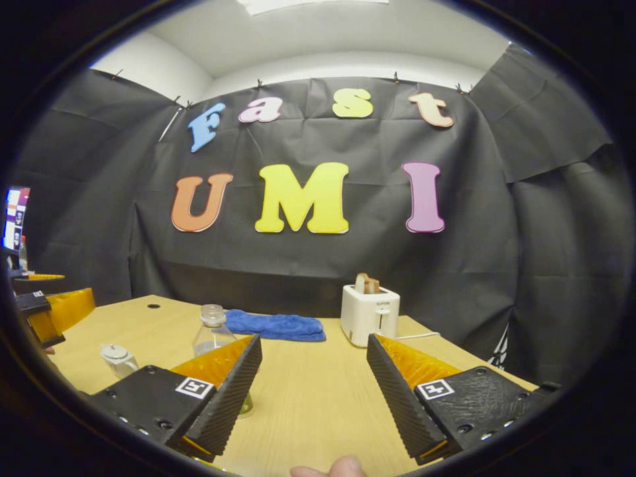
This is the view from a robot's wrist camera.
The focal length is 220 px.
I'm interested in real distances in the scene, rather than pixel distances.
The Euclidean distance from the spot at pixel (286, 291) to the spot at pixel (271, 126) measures 85.2cm.
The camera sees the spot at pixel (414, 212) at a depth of 71.7cm.
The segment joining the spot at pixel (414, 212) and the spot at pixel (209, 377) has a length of 78.5cm.
